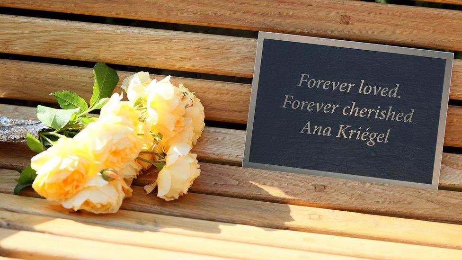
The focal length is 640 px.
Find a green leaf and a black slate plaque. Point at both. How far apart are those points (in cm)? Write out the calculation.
Green leaf: at (103, 82), depth ≈ 88.4 cm
Black slate plaque: at (348, 110), depth ≈ 92.9 cm
Gap across the image ≈ 34.9 cm
Depth gap = 92.9 − 88.4 = 4.5 cm
Distance = √(gap across the image² + depth gap²) = √(34.9² + 4.5²) = 35.2 cm
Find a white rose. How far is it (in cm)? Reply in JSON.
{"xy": [99, 196], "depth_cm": 74.7}
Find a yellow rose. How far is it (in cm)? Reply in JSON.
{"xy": [63, 169], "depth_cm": 73.4}
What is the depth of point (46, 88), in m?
0.980
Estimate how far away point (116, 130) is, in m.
0.753
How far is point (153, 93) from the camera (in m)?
0.810
